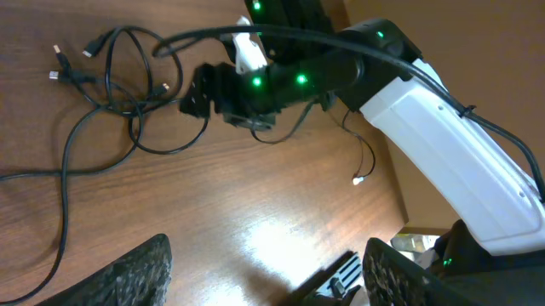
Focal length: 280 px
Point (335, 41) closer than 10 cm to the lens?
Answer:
No.
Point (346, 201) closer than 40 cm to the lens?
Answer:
No.
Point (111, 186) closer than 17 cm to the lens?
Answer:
No.
